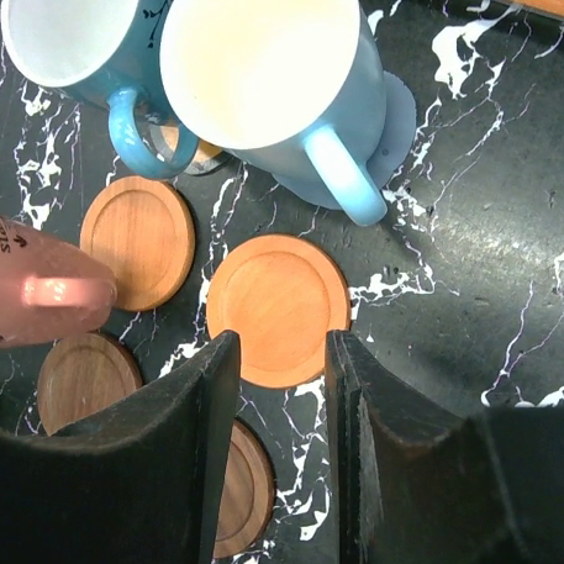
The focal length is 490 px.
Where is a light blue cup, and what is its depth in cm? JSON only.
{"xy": [289, 96], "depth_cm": 17.7}
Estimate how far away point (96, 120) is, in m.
0.340
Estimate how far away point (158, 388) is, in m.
0.094
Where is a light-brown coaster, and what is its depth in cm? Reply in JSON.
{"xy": [89, 372], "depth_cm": 32.8}
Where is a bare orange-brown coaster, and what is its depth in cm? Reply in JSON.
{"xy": [138, 230], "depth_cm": 31.8}
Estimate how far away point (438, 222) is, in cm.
25.8
